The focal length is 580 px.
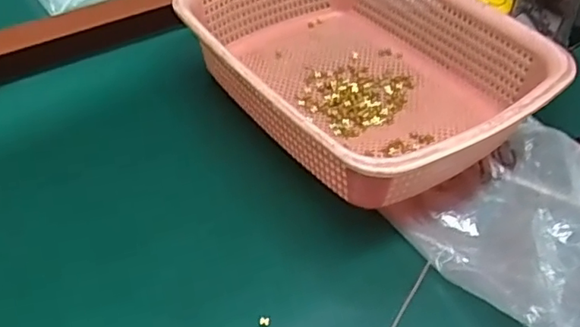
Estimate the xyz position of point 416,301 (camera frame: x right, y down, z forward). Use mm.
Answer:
(92, 101, 424)

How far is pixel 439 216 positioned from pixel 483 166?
0.220 ft

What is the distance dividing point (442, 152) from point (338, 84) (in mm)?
199

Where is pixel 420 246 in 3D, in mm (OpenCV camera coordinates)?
(96, 61, 427)

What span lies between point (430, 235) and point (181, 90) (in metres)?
0.252

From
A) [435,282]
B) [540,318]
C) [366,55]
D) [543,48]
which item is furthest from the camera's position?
[366,55]

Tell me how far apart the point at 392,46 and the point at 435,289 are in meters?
0.279

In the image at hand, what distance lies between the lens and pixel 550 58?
1.540 ft

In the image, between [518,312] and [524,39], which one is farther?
[524,39]

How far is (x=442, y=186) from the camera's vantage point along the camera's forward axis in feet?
1.548

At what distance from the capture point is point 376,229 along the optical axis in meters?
0.447

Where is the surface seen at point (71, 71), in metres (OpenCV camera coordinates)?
(-0.202, -0.084, 0.542)

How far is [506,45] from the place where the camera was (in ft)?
1.665

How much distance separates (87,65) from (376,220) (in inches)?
12.03

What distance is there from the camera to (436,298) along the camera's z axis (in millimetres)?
413

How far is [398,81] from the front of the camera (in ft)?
1.861

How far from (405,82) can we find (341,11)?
0.126 m

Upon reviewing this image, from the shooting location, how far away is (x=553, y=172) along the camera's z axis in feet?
1.546

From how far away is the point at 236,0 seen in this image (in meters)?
0.575

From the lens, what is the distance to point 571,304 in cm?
36.3

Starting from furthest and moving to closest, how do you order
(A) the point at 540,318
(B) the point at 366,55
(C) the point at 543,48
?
(B) the point at 366,55 > (C) the point at 543,48 > (A) the point at 540,318

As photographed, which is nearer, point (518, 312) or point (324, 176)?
point (518, 312)
